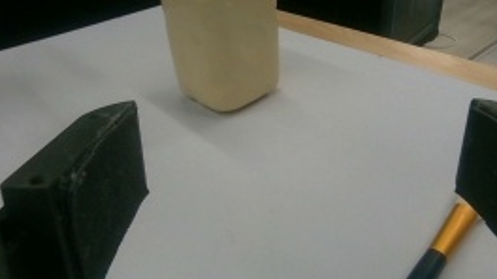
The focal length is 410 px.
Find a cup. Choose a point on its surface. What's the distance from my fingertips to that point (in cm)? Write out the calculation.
Where the fingertips would meet: pixel (304, 159), depth ≈ 11.2 cm
Cup: pixel (219, 0), depth ≈ 32.1 cm
Forward = object depth - fingertip depth = 32.1 - 11.2 = 20.9 cm
Right of the fingertips ≈ -5.0 cm
Down from the fingertips ≈ -11.2 cm
Distance = √(forward² + right² + down²) = √(20.9² + (-5.0)² + (-11.2)²) = 24.2 cm
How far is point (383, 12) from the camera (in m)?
1.627
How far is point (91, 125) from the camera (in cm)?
8.7
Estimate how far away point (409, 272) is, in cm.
22.8
